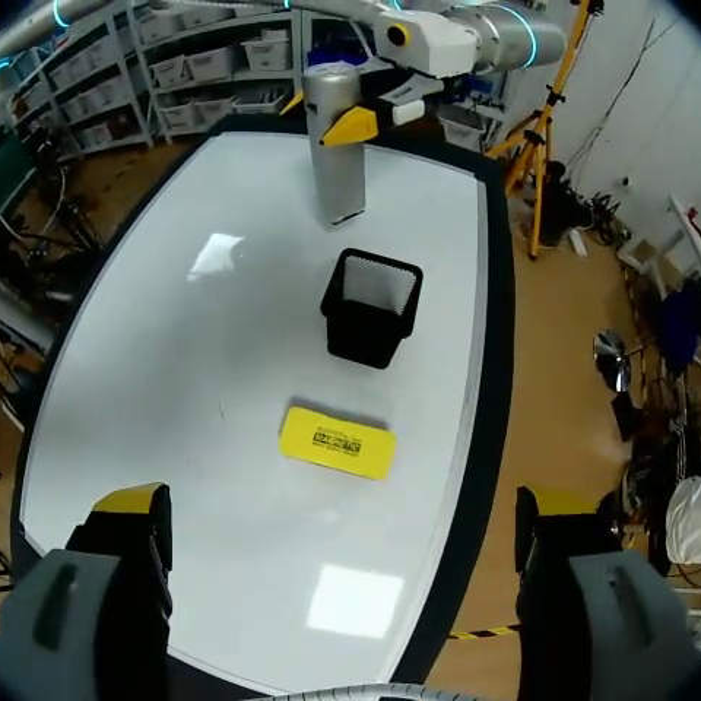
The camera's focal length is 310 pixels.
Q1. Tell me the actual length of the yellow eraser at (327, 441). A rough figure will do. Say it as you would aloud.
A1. eleven centimetres

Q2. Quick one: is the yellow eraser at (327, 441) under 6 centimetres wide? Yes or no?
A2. yes

